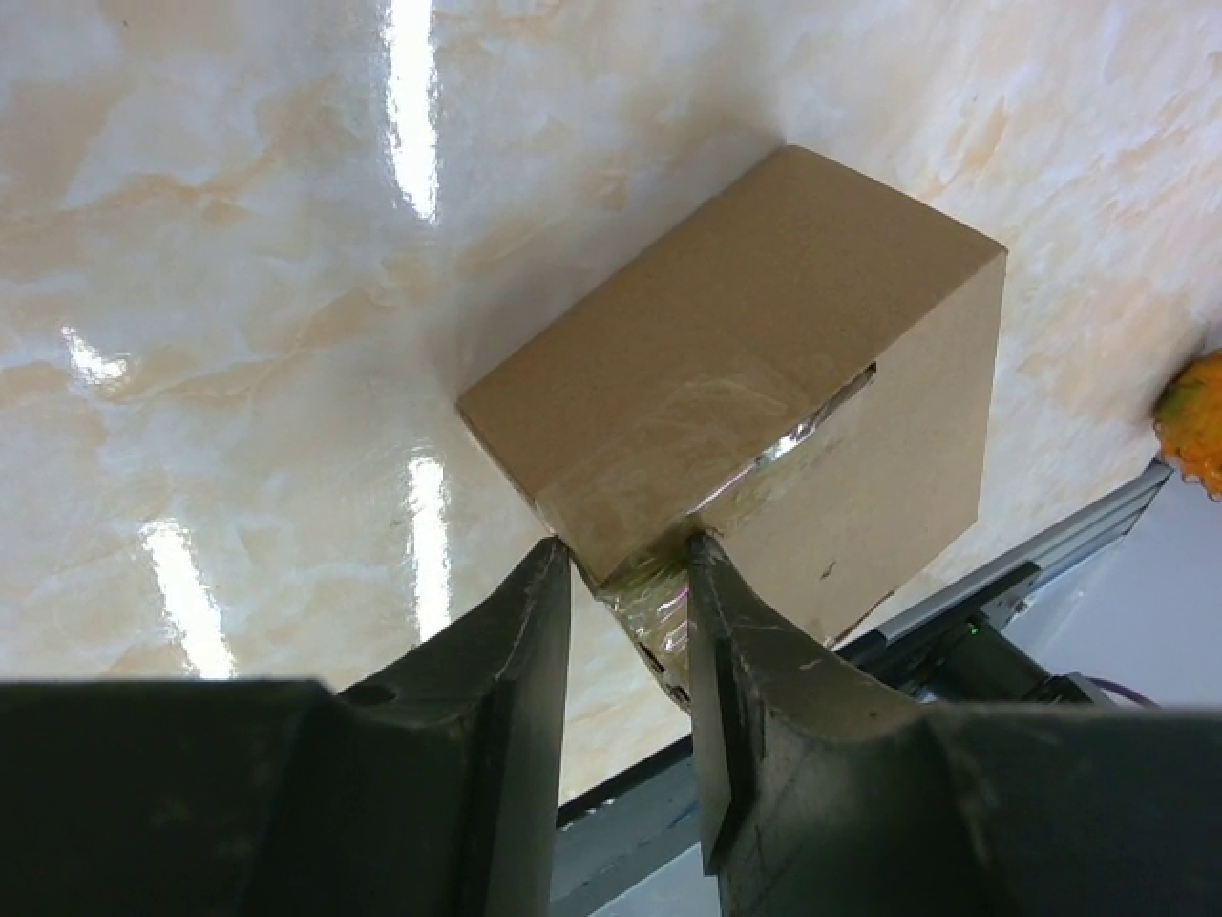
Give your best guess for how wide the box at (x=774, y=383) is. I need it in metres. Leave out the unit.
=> 0.100
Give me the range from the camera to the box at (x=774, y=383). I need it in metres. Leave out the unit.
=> 0.142
